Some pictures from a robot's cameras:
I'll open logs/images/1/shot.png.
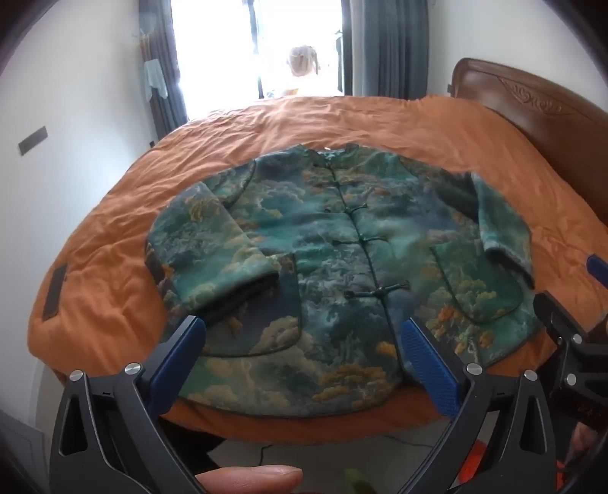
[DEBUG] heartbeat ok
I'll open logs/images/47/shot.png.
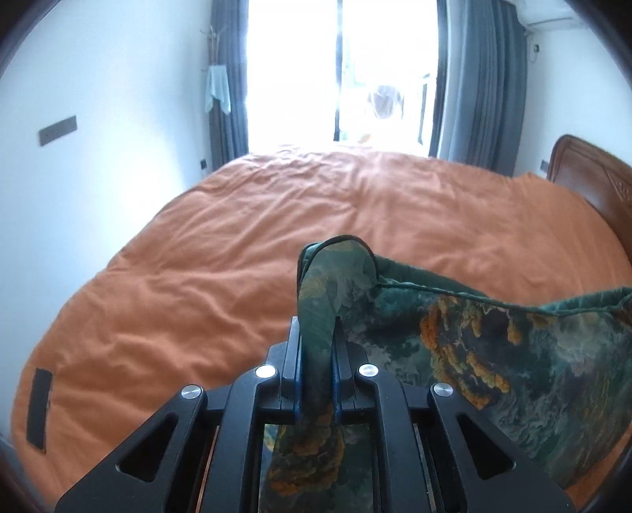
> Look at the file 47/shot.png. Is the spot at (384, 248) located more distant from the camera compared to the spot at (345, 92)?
no
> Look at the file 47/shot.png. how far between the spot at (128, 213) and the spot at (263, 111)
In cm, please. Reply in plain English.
A straight line from the spot at (128, 213) to the spot at (263, 111) would be 166.3 cm long.
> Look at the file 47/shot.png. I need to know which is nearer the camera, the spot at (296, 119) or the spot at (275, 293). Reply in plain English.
Between the spot at (296, 119) and the spot at (275, 293), the one closer to the camera is the spot at (275, 293).
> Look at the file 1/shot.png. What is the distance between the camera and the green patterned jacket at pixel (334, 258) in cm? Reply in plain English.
Relative to the camera, the green patterned jacket at pixel (334, 258) sits at a depth of 29.8 cm.
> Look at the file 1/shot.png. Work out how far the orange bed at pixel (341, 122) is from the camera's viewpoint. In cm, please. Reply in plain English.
From the look of it, the orange bed at pixel (341, 122) is 82.2 cm from the camera.
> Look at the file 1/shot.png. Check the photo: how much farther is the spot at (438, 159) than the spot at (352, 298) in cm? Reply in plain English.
Seen from the camera, the spot at (438, 159) lies further off than the spot at (352, 298) by about 34.5 cm.
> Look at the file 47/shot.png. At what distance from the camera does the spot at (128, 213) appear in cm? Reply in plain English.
The photo places the spot at (128, 213) at a depth of 122.3 cm.
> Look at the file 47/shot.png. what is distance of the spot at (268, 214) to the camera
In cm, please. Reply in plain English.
Relative to the camera, the spot at (268, 214) sits at a depth of 55.5 cm.
